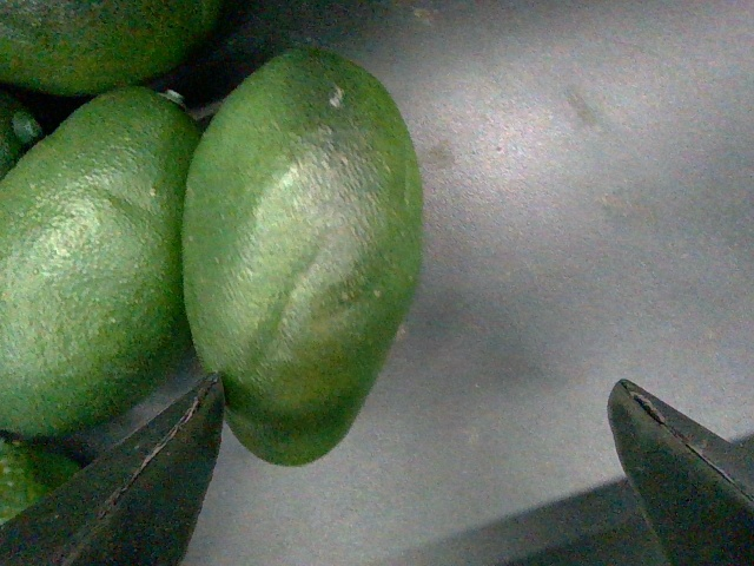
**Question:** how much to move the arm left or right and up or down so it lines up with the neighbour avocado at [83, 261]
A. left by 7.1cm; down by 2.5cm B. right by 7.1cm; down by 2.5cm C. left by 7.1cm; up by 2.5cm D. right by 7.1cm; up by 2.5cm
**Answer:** C. left by 7.1cm; up by 2.5cm

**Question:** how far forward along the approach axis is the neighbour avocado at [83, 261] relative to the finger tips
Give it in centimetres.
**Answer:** 1.3cm

